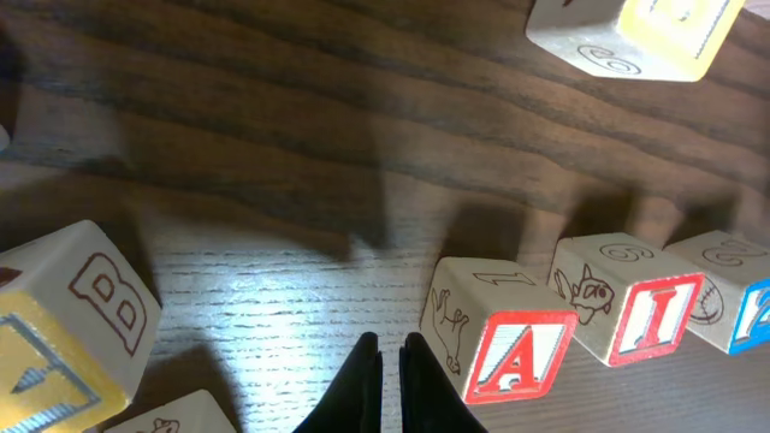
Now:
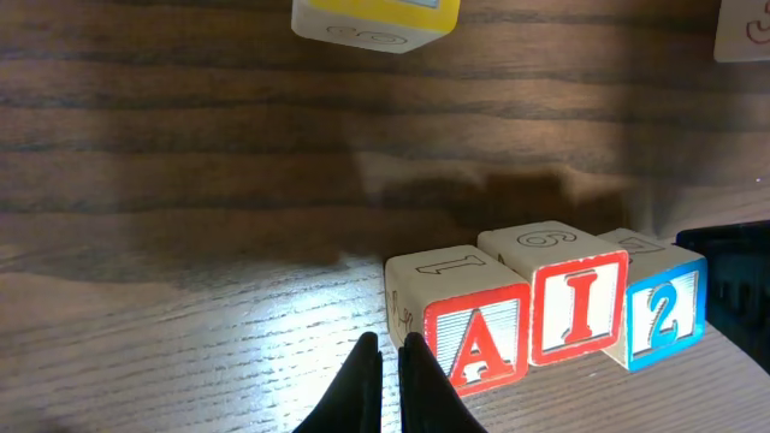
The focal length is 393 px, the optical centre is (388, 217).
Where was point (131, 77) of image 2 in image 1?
[387, 38]
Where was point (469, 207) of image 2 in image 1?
[593, 221]
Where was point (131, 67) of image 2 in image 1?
[391, 29]
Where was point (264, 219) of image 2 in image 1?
[443, 194]
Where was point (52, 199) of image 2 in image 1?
[282, 133]
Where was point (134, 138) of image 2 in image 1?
[369, 95]
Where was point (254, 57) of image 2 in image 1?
[488, 47]
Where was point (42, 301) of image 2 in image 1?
[238, 227]
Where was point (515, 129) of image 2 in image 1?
[649, 163]
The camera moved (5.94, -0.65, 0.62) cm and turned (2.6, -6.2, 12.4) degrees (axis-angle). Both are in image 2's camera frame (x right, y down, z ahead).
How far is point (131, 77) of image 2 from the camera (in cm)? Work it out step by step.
Match in image 1: (387, 38)
Lens distortion: small
With the camera's turn undone = (387, 38) rotated by (-2.6, 6.2, -12.4) degrees = (393, 59)
Parallax in x = 393 − 131 = 262 px
Pixels from centre = 393 − 388 = 5 px
Depth = (focal length × move right − pixels from centre × move ahead) ÷ parallax = (393 × 5.94 − 5 × 0.62) ÷ 262 = (2334.42 − 3.1) ÷ 262 = 2331.32 ÷ 262 = 8.9 cm
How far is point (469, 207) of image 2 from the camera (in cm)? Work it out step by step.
Match in image 1: (593, 221)
Lens distortion: small
With the camera's turn undone = (593, 221) rotated by (-2.6, 6.2, -12.4) degrees = (648, 188)
Parallax in x = 648 − 469 = 179 px
Pixels from centre = 648 − 388 = 260 px
Depth = (focal length × move right − pixels from centre × move ahead) ÷ parallax = (393 × 5.94 − 260 × 0.62) ÷ 179 = (2334.42 − 161.2) ÷ 179 = 2173.22 ÷ 179 = 12.1 cm
